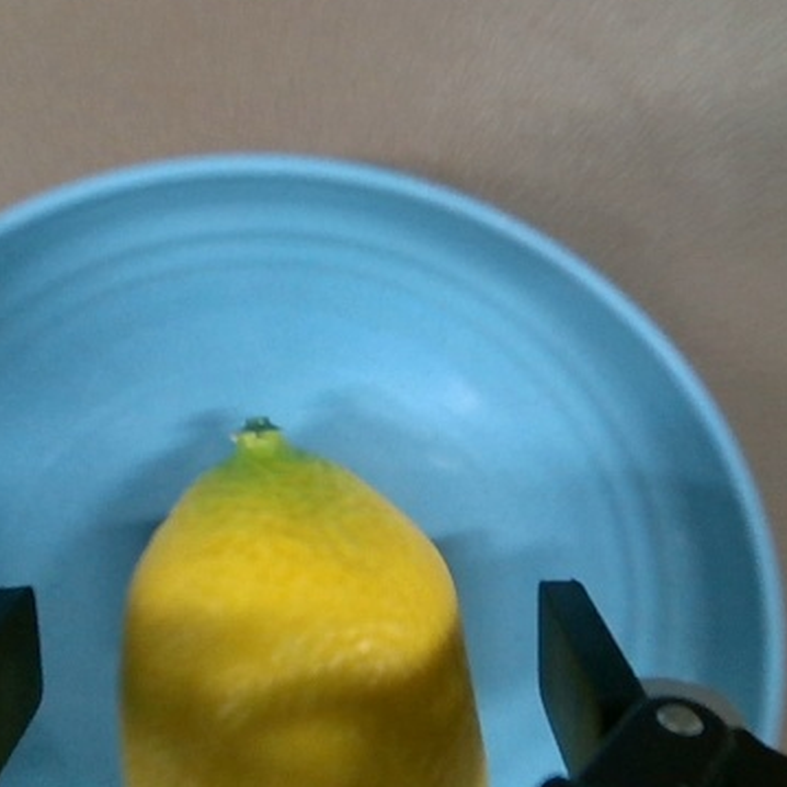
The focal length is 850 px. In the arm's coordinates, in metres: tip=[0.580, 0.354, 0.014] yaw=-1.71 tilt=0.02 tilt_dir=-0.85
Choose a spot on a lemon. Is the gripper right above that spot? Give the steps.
Lemon: pixel (301, 636)
Where the gripper would land: (291, 594)
Offset right in the picture ≈ 0.003 m
Offset up in the picture ≈ 0.009 m (measured parallel to the ground, though from here the point appears below the landing spot)
Picture right, in the arm's axes = (cos(yaw), sin(yaw)) = (cos(-1.71), sin(-1.71)) = (-0.139, -0.990)
Picture up, in the arm's axes = (-sin(yaw), cos(yaw)) = (0.990, -0.139)
Move = offset right × picture right + offset up × picture up = 0.003 × (-0.139, -0.990) + 0.009 × (0.990, -0.139) = (0.008, -0.004) m
Goal = tip + move = (0.580, 0.354) + (0.008, -0.004) = (0.588, 0.350) m
Distance to move = √(0.008² + (-0.004)²) = 0.009 m
Lined up (within 0.02 m)? 0.009 < 0.02, so yes
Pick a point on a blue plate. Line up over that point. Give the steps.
Blue plate: pixel (235, 308)
Where the gripper would land: (291, 594)
Offset right in the picture ≈ -0.011 m
Offset up in the picture ≈ 0.055 m
Picture right, in the arm's axes = (cos(yaw), sin(yaw)) = (cos(-1.71), sin(-1.71)) = (-0.139, -0.990)
Picture up, in the arm's axes = (-sin(yaw), cos(yaw)) = (0.990, -0.139)
Move = offset right × picture right + offset up × picture up = -0.011 × (-0.139, -0.990) + 0.055 × (0.990, -0.139) = (0.056, 0.003) m
Goal = tip + move = (0.580, 0.354) + (0.056, 0.003) = (0.636, 0.357) m
Distance to move = √(0.056² + 0.003²) = 0.056 m
Lined up already (within 0.02 m)? 0.056 ≥ 0.02, so no
